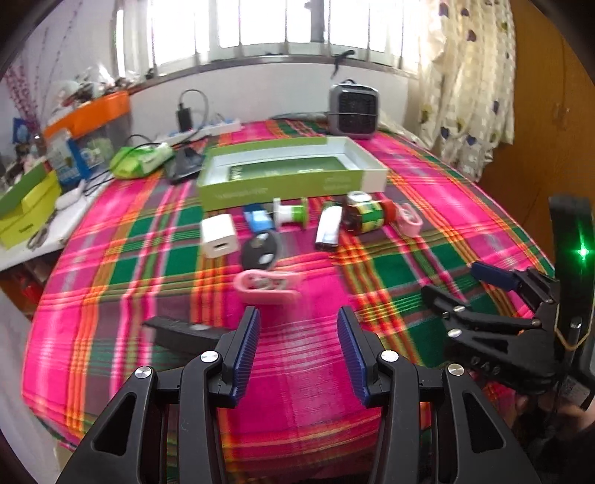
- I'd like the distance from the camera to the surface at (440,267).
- Approximately 7.6 inches.
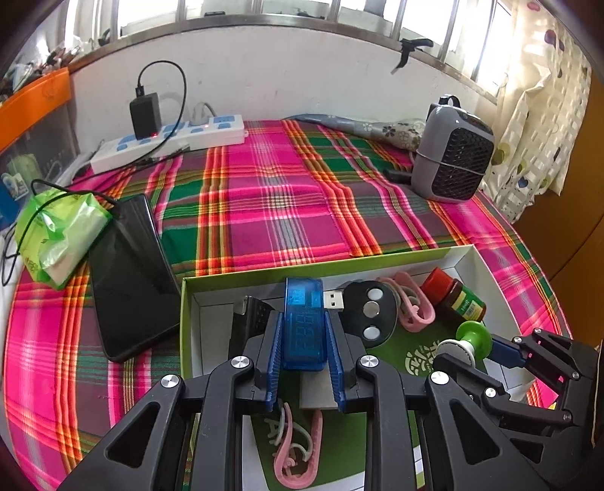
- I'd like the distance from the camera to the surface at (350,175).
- Approximately 10.9 inches.
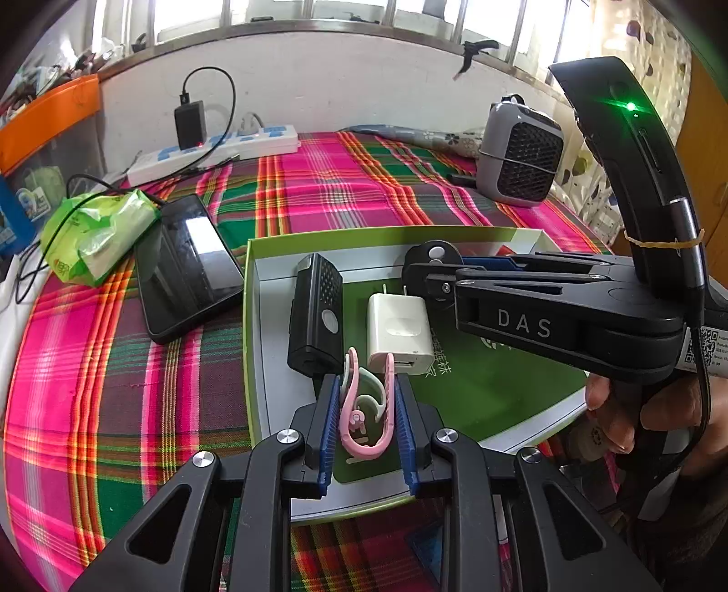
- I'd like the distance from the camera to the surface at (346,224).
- Approximately 8.8 inches.
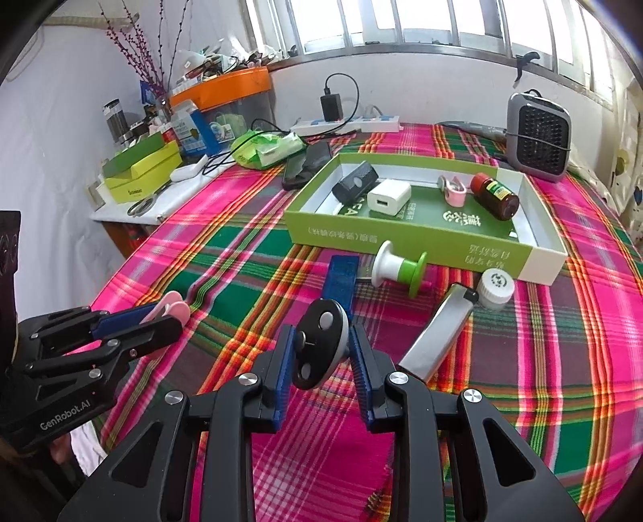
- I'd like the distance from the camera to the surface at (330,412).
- Approximately 4.6 inches.
